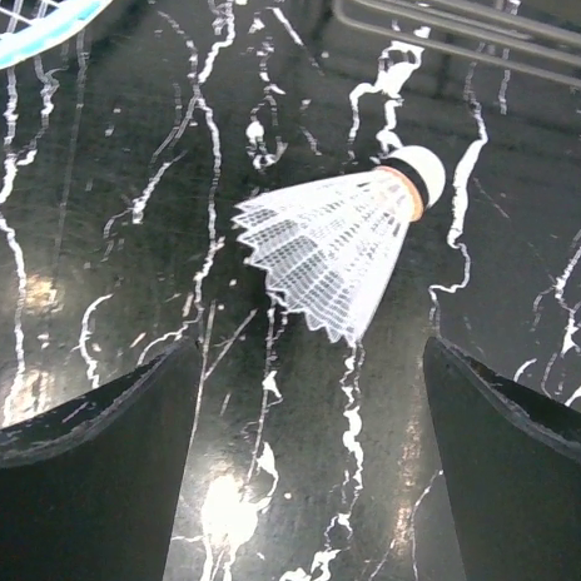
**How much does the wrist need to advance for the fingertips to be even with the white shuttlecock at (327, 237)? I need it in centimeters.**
7.0 cm.

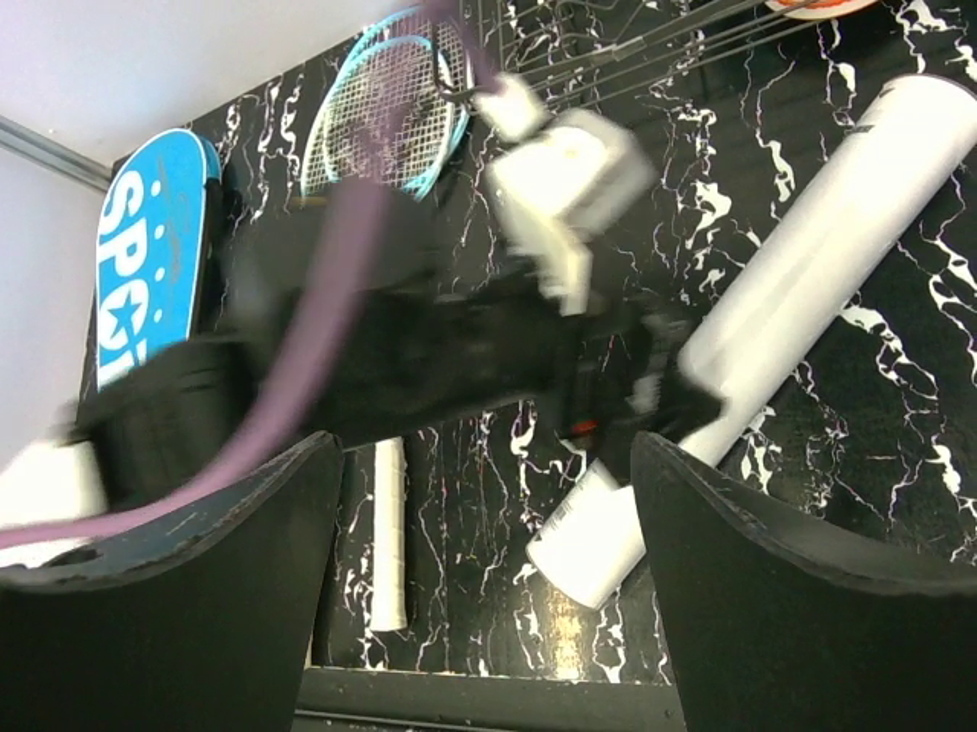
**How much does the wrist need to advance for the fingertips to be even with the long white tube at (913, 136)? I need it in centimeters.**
24.8 cm.

